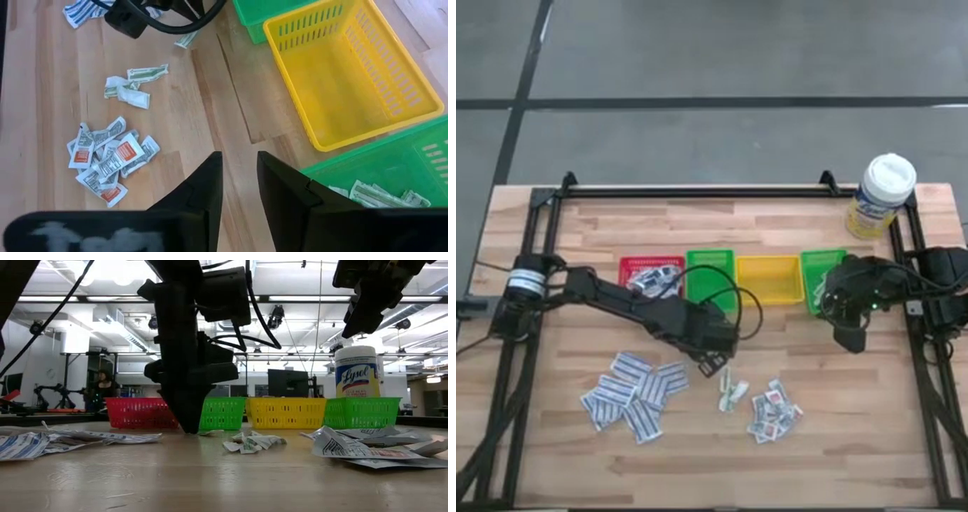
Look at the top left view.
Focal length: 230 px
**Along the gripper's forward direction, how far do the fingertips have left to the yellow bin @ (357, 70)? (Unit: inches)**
Around 7.0 inches.

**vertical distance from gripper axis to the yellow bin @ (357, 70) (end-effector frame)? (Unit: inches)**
Up by 0.9 inches.

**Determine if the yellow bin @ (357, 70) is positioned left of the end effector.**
No.

